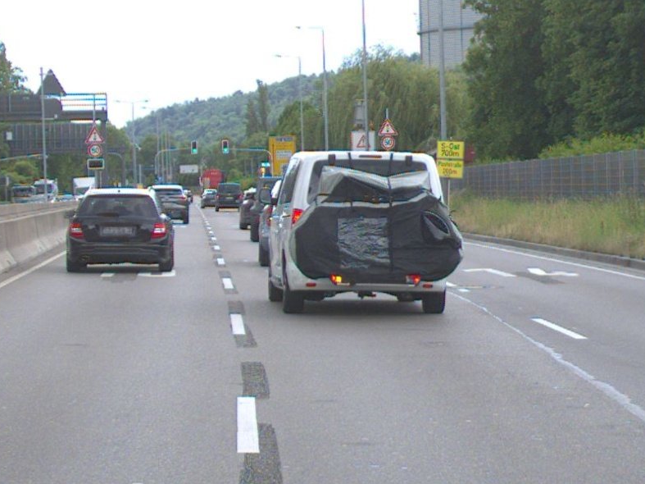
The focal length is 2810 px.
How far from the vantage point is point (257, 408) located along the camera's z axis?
61.6 ft

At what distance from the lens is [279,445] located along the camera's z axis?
52.8 feet

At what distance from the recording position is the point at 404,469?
49.1 ft

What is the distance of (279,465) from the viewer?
15.1m

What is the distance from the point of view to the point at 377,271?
29.8 metres
